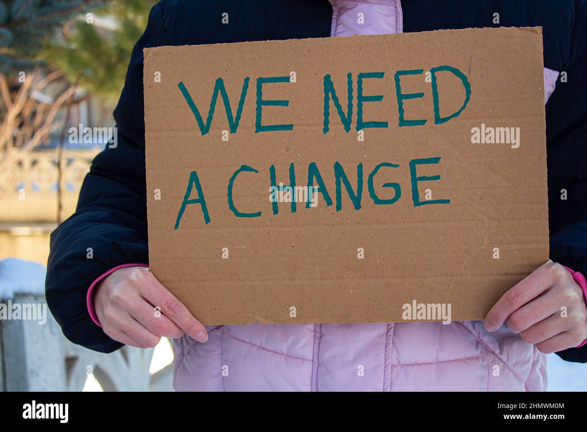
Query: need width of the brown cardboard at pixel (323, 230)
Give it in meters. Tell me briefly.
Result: The brown cardboard at pixel (323, 230) is roughly 0.405 m across.
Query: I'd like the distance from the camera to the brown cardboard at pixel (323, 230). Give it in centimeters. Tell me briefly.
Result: The distance between the lens and the brown cardboard at pixel (323, 230) is 84.8 cm.
